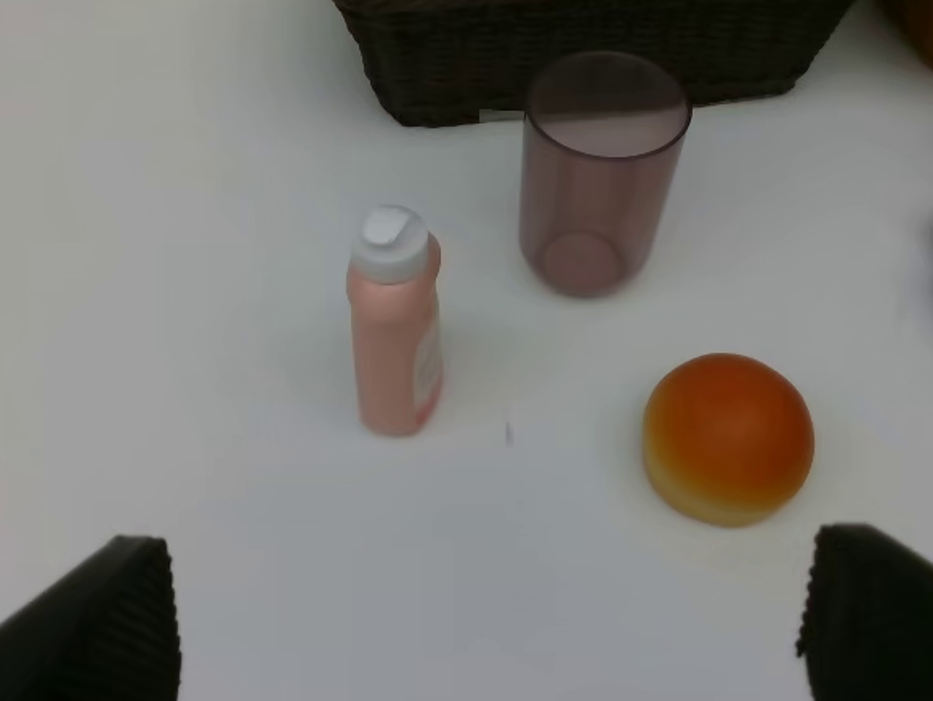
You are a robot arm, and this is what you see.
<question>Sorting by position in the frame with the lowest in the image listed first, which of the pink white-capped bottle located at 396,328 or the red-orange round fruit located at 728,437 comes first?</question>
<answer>the red-orange round fruit</answer>
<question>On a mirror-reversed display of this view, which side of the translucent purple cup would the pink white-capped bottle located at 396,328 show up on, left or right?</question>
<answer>right</answer>
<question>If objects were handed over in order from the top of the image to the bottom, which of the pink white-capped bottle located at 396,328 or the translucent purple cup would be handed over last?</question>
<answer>the pink white-capped bottle</answer>
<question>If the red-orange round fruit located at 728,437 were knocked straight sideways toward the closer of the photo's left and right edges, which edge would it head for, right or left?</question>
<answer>right</answer>
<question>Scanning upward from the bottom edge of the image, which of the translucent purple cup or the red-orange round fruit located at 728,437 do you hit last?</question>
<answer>the translucent purple cup</answer>
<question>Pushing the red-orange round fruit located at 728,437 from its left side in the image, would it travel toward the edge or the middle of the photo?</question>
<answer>the edge</answer>
